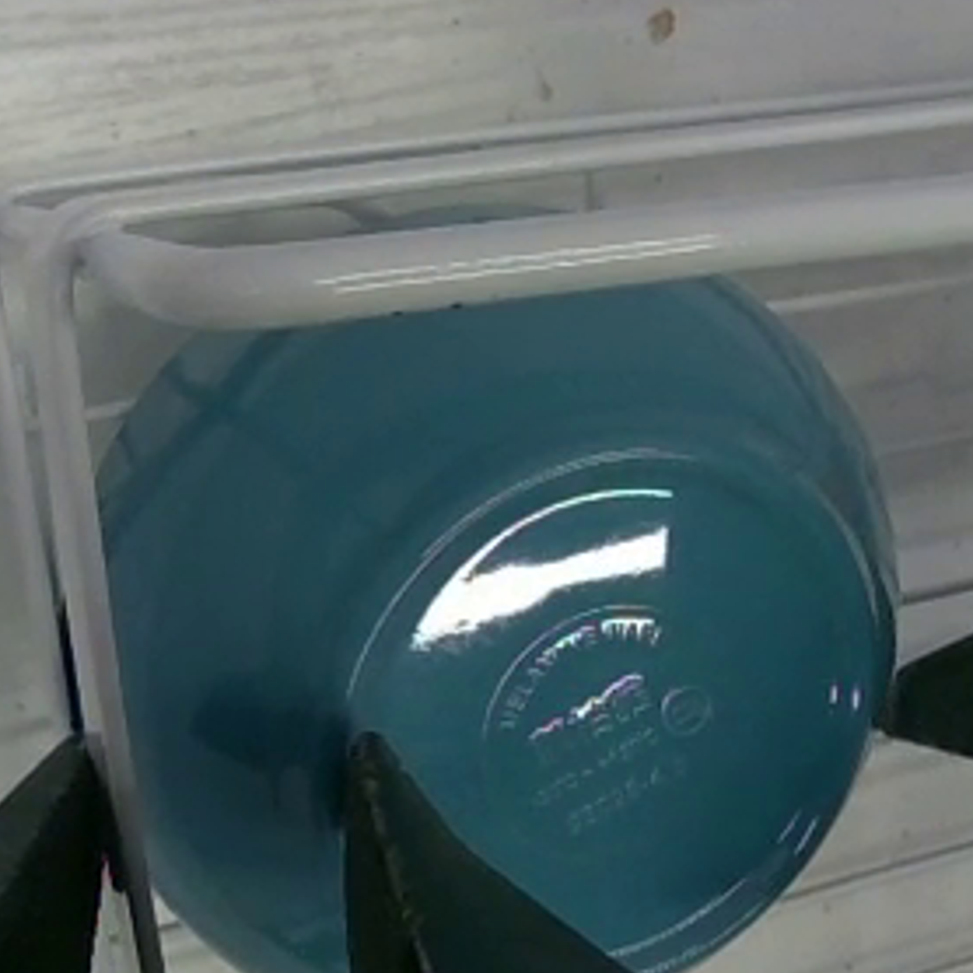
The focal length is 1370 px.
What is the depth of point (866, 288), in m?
0.260
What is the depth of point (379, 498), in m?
0.149
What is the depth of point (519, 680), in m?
0.152
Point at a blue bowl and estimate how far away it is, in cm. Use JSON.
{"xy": [561, 540], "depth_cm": 14.9}
